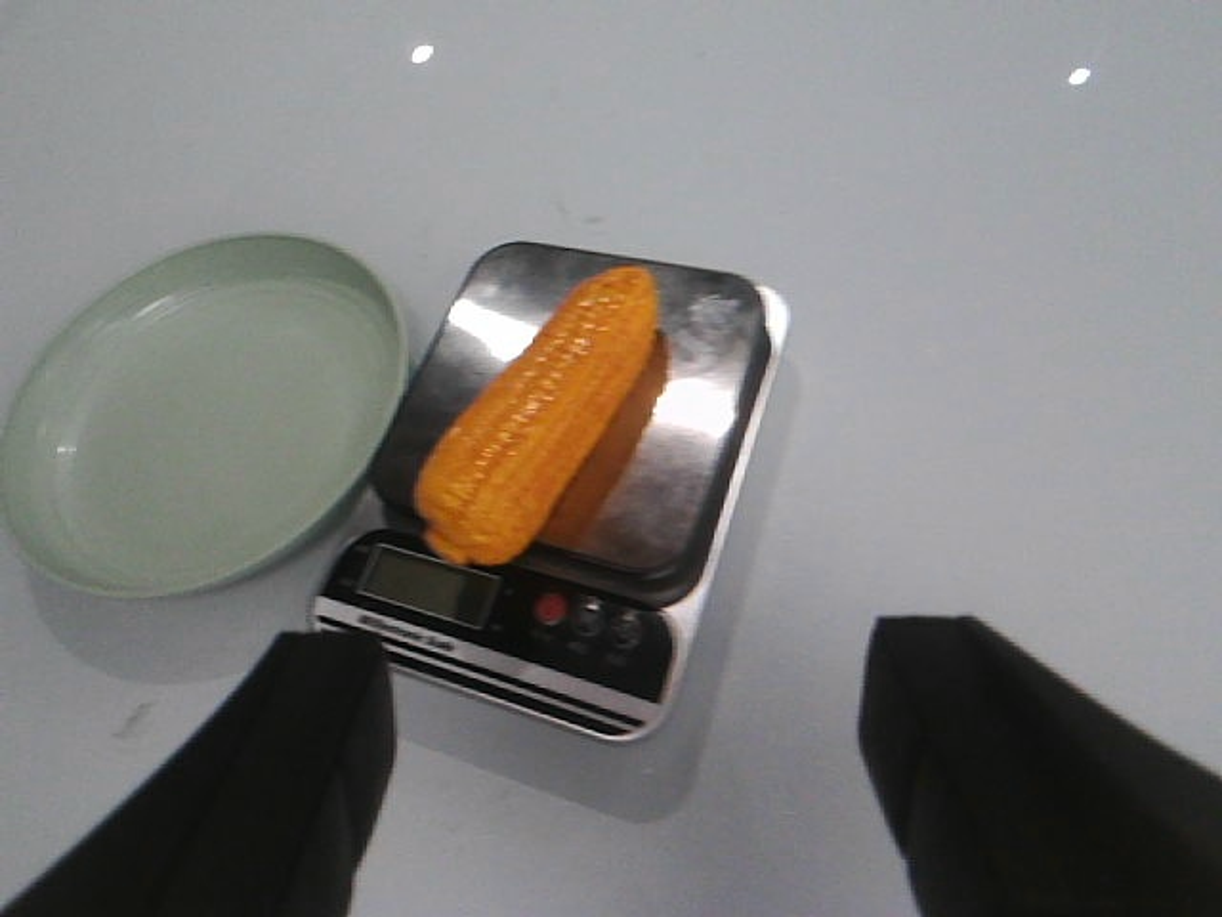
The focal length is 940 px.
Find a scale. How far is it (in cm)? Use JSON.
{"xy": [569, 635], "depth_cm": 33.9}
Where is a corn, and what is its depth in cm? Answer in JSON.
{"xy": [493, 476], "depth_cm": 31.7}
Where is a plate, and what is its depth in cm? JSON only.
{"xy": [205, 411], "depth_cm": 44.9}
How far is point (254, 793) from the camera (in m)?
0.081
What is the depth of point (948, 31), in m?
0.509
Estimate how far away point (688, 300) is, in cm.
39.1
